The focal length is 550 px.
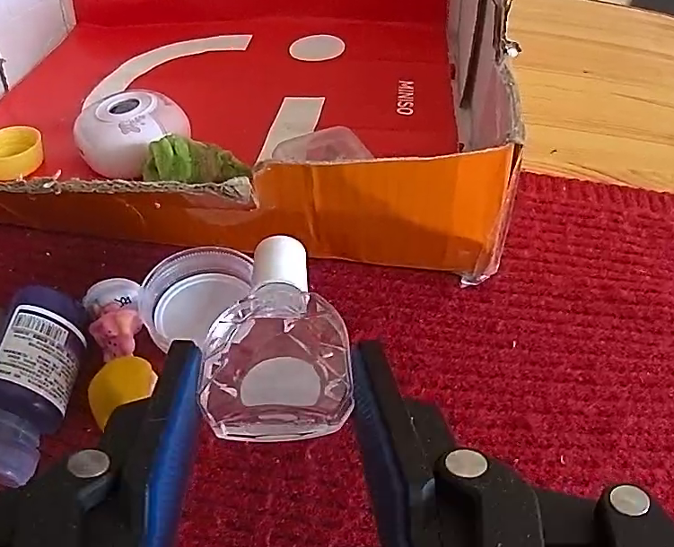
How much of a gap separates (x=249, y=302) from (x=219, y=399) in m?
0.023

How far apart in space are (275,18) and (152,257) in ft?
0.663

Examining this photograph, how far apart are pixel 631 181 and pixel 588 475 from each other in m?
0.152

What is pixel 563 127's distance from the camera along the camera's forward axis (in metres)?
0.262

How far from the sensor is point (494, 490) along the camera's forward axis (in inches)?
2.88

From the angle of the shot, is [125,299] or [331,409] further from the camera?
[125,299]

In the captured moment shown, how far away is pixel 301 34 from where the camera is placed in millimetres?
312

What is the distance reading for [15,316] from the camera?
5.44 inches

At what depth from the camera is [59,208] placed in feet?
0.575

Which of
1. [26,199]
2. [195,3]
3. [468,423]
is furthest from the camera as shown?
[195,3]

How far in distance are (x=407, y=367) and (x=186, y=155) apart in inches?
3.94

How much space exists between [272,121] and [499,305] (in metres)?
0.135

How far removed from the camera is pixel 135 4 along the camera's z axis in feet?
1.040

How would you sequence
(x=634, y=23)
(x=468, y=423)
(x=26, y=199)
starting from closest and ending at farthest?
(x=468, y=423) < (x=26, y=199) < (x=634, y=23)

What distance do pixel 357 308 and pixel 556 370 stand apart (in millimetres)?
67

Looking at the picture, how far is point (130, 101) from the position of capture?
0.696ft

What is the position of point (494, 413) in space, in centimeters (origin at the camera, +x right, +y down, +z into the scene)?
(4.6, 4.1, 15.2)

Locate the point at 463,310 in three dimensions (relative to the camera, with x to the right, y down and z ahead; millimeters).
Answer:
(41, 12, 177)

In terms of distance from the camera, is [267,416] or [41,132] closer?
[267,416]

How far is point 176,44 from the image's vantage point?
309 millimetres

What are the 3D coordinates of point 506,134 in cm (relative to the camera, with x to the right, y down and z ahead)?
(5.2, -4.1, 15.9)

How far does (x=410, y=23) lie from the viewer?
311mm

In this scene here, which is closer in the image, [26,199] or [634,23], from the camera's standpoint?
[26,199]
